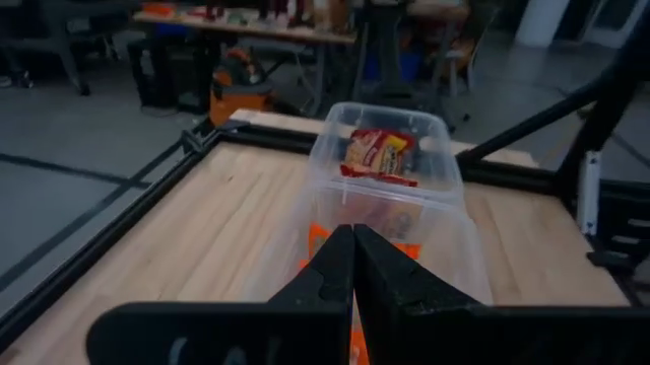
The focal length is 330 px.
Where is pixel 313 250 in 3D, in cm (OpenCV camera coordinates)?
(-1.4, 6.8, 34.2)

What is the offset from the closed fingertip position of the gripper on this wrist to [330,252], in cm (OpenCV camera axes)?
(-0.9, -0.2, -2.7)

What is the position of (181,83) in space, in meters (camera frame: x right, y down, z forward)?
(-1.255, -0.877, 2.815)

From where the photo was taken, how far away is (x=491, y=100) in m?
3.723

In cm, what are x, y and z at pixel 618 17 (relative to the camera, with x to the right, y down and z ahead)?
(471.2, -271.8, 527.8)

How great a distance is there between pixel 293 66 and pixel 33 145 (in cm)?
278.2

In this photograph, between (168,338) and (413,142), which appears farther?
(413,142)

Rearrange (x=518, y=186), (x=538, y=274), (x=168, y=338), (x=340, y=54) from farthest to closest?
(x=340, y=54) → (x=518, y=186) → (x=538, y=274) → (x=168, y=338)

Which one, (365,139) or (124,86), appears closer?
(365,139)

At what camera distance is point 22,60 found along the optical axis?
3053 millimetres

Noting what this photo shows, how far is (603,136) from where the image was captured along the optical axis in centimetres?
58.4

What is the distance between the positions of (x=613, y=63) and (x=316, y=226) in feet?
1.892

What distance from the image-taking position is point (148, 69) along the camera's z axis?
2816 mm

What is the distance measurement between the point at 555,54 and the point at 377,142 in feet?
22.065

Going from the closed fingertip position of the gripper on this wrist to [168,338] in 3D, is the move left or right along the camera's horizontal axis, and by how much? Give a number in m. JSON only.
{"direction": "left", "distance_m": 0.027}

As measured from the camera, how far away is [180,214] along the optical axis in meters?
0.537

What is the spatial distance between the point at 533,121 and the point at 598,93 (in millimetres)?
102

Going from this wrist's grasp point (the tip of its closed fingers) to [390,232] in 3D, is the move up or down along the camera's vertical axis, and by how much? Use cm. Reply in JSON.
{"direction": "down", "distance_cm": 3.7}

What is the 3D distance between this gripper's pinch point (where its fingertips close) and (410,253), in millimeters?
254

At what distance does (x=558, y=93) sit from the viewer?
4129 millimetres

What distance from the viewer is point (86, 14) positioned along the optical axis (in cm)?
299.4

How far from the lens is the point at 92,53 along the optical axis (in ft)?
12.465

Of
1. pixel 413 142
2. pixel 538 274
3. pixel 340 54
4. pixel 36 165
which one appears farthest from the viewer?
pixel 340 54

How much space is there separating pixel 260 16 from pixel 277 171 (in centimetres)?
277.2

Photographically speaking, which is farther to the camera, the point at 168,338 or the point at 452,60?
the point at 452,60

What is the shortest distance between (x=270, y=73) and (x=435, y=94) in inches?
79.63

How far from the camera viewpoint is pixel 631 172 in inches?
104.44
